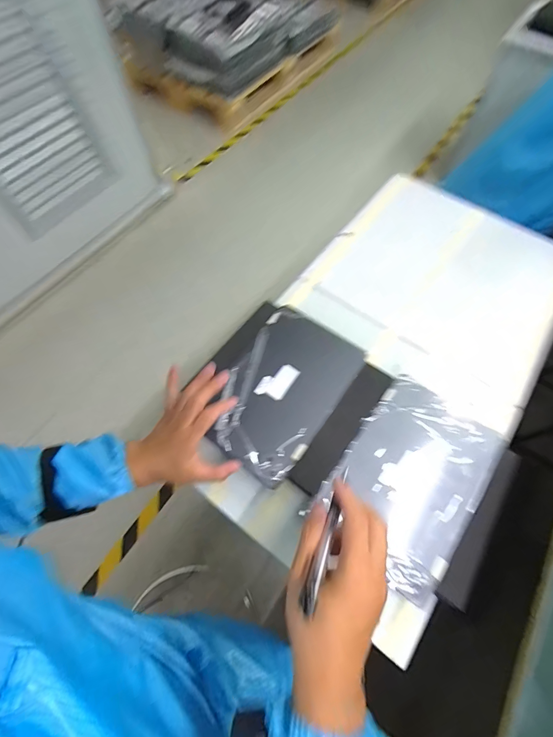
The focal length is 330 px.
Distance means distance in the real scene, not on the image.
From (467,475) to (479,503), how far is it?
0.04 metres

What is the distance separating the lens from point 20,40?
2.721 ft

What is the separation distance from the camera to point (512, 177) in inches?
30.69

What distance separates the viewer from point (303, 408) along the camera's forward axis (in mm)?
483

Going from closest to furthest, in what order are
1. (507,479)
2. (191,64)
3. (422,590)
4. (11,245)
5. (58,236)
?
(422,590) → (507,479) → (11,245) → (58,236) → (191,64)

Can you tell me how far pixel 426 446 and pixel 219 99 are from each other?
184.2 centimetres

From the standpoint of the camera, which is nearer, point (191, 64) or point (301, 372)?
point (301, 372)

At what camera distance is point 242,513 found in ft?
1.52

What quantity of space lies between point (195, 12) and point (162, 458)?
1.96 m

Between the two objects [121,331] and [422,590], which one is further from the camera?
[121,331]

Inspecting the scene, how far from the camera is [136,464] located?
1.415 feet

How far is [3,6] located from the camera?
0.77 meters

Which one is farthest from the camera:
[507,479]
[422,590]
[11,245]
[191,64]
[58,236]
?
[191,64]

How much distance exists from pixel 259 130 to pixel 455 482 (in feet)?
5.91

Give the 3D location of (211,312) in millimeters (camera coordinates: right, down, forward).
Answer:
(-341, -293, 1708)

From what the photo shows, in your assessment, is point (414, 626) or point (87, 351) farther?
point (87, 351)

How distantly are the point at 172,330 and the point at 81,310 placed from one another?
1.333ft

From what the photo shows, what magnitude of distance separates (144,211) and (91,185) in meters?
0.22

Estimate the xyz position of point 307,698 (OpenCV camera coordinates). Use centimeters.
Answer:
(2.2, 23.8, 24.0)

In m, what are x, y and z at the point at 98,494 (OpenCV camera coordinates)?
(-0.220, 0.155, 0.408)

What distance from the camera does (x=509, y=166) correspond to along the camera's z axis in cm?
78.1

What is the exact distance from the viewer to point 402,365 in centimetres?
55.9

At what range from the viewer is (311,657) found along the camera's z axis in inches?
9.81
